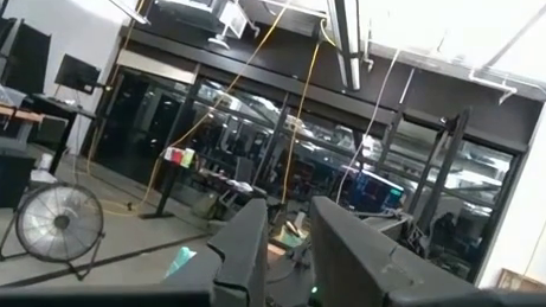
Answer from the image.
depth from camera for point (245, 66)
A. 5.25 meters B. 7.45 meters
A. 5.25 meters
Distance of point (393, 127) from the lens?
A. 4.81 meters B. 16.91 meters C. 9.02 meters D. 2.56 meters
A. 4.81 meters
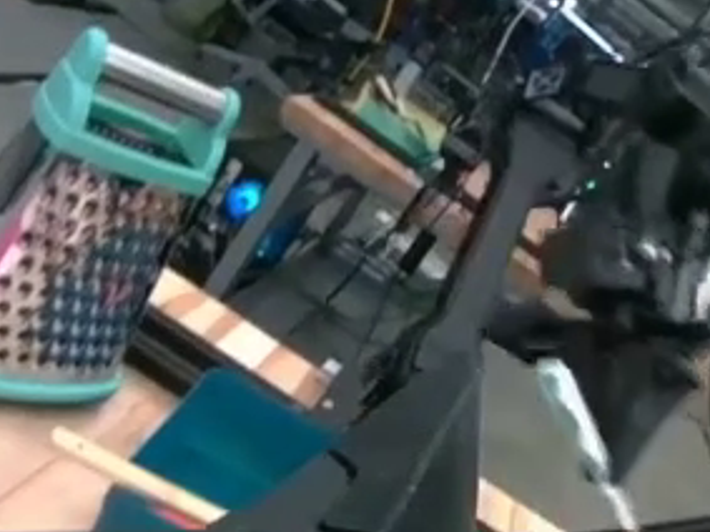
depth from camera for point (405, 86)
A. 10.76 meters B. 22.72 meters C. 5.09 meters D. 2.41 meters
D. 2.41 meters
Distance of point (402, 144) from the lens?
A. 2.09 meters B. 3.73 meters
A. 2.09 meters
